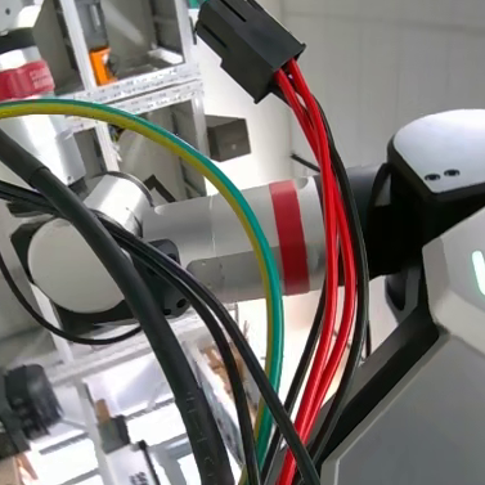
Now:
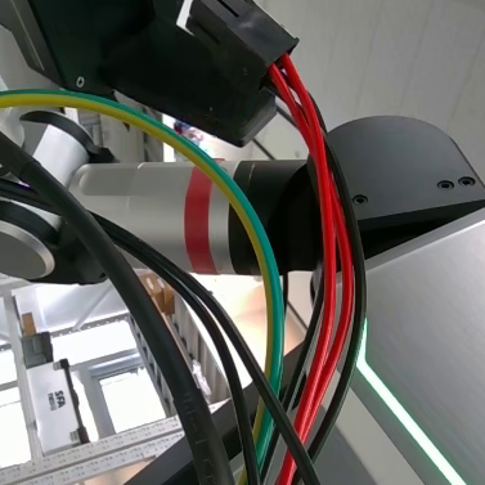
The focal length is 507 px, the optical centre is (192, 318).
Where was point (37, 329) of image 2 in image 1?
[112, 414]
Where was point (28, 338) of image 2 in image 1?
[104, 424]
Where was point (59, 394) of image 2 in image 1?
[140, 475]
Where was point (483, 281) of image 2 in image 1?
out of view
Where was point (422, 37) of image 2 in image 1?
[446, 74]
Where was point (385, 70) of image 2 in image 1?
[414, 111]
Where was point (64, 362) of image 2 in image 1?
[142, 443]
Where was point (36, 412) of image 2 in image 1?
out of view
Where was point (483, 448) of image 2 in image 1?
out of view
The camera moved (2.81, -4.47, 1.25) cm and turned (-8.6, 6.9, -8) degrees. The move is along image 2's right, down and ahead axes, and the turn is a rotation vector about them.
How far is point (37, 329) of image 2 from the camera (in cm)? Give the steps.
Match in image 1: (112, 414)
Lens distortion: small
Without the rotation = (112, 414) rotated by (8.6, -6.9, 8) degrees = (42, 322)
Shift in y = 322 - 329 = -7 px, too small to triangulate
Estimated depth: about 321.5 cm
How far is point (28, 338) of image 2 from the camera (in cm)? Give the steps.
Match in image 1: (104, 424)
Lens distortion: small
Without the rotation = (104, 424) rotated by (8.6, -6.9, 8) degrees = (33, 331)
Shift in y = 331 - 338 = -7 px, too small to triangulate
Estimated depth: about 308.5 cm
